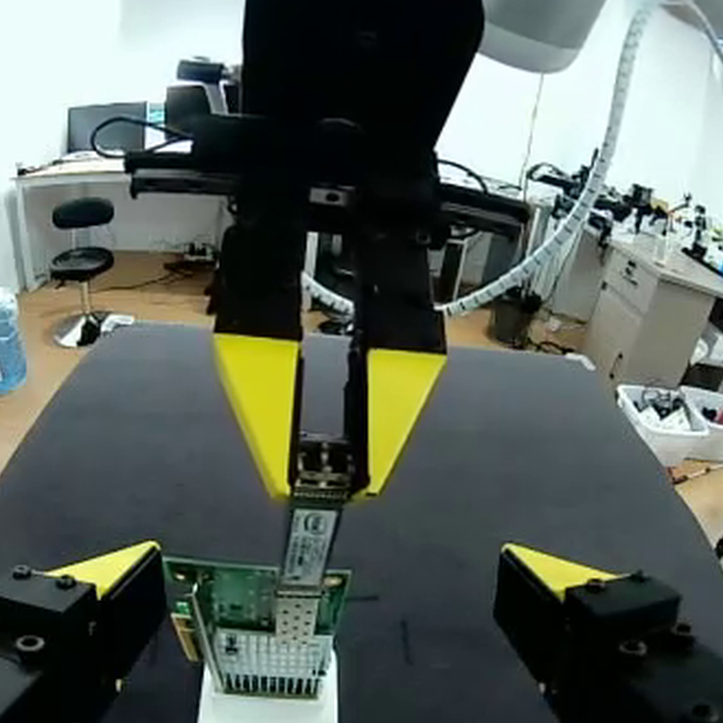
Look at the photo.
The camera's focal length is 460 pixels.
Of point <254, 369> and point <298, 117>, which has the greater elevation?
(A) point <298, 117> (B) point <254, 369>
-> A
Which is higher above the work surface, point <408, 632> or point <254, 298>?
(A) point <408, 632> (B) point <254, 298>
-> B
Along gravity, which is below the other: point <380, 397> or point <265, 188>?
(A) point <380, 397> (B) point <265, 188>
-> A
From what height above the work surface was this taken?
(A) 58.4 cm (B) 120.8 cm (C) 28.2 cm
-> C
